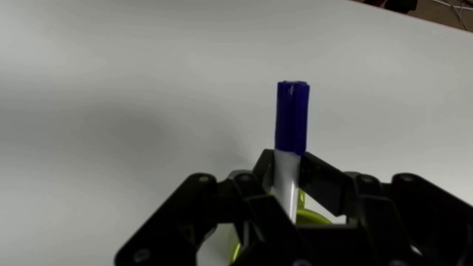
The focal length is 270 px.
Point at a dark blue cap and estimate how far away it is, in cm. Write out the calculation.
Pixel: (293, 89)
Endpoints: (290, 151), (293, 81)
Span in the image = √((293 - 290)² + (151 - 81)²) = 70 px
Real span ≈ 4.0 cm
Depth = focal length × real span / span in the image = 270 × 4.0 / 70 = 15.4 cm
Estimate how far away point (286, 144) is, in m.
0.16
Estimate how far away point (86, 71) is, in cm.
29.0
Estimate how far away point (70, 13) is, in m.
0.30
